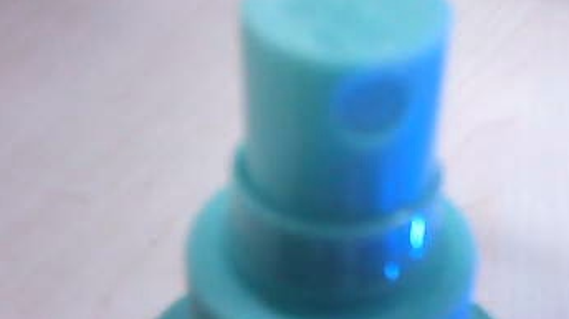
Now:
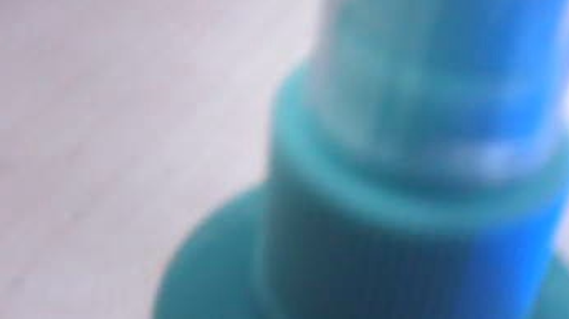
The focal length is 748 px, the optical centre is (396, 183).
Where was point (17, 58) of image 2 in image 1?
[89, 104]
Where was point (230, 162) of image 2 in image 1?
hidden
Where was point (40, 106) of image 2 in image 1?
[113, 147]
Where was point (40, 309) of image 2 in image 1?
out of view
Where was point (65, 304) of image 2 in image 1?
out of view
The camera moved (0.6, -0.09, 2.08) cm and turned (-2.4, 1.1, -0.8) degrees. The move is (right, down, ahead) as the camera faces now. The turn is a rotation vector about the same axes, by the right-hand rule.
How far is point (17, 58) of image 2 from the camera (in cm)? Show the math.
In image 1: (89, 104)
Lens distortion: small
Corrected for the turn = (89, 104) rotated by (2.4, -1.1, 0.8) degrees = (72, 67)
Shift in x = 72 − 17 = 55 px
Pixels from centre = 72 − 396 = -324 px
Depth = (focal length × move right − pixels from centre × move ahead) ÷ shift = (748 × 0.6 − (-324) × 2.08) ÷ 55 = (448.8 − (-673.92)) ÷ 55 = 1122.72 ÷ 55 = 20.4 cm
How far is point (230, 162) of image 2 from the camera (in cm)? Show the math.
In image 1: hidden, so can't triangulate
Depth ≈ 19.0 cm
